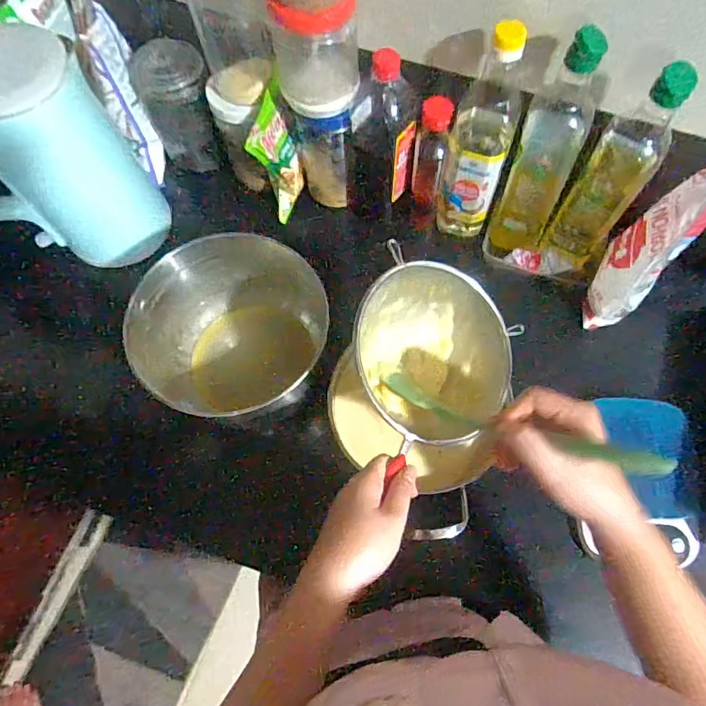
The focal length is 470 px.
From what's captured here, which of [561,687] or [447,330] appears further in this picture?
[447,330]

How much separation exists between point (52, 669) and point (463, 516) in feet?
4.333

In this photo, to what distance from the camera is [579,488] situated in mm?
327

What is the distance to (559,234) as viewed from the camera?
0.625 metres

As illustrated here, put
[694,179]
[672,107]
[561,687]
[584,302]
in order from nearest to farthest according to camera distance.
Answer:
1. [561,687]
2. [672,107]
3. [694,179]
4. [584,302]

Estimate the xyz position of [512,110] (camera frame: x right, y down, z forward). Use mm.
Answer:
(197, -295, 567)

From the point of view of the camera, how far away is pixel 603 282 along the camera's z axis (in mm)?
603

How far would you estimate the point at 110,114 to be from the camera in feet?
2.218

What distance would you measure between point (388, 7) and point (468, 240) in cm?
30.3

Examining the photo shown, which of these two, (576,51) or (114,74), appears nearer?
(576,51)

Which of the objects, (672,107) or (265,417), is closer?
(672,107)

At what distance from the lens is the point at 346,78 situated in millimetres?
569

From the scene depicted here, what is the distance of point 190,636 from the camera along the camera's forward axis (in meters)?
1.207

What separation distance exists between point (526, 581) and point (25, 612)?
1312 mm

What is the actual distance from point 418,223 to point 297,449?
1.261ft

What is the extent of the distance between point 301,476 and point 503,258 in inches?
16.85

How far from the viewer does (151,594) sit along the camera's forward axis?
123.1cm

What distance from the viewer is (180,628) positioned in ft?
3.980

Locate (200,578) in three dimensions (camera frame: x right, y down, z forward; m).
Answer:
(-0.399, 0.600, 1.252)

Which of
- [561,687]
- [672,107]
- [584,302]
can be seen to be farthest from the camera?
[584,302]

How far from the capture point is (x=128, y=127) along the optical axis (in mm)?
699

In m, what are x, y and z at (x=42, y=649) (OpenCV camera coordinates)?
(-0.789, 0.762, 1.233)

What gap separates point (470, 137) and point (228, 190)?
38.5 cm
